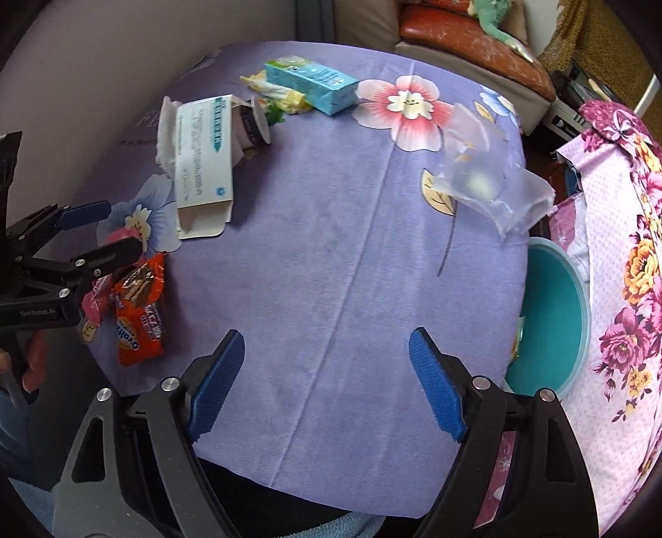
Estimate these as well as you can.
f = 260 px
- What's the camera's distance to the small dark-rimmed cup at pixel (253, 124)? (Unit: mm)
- 215mm
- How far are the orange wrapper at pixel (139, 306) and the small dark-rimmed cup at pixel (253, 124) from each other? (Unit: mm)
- 198mm
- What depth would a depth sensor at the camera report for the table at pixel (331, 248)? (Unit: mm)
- 216mm
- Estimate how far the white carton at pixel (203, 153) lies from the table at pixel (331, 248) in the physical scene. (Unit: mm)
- 149mm
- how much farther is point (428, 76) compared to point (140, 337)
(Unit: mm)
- 128mm
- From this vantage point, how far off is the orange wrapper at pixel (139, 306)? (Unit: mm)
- 169mm
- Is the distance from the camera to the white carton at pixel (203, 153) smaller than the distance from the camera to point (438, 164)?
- Yep
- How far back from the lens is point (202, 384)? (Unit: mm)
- 73mm
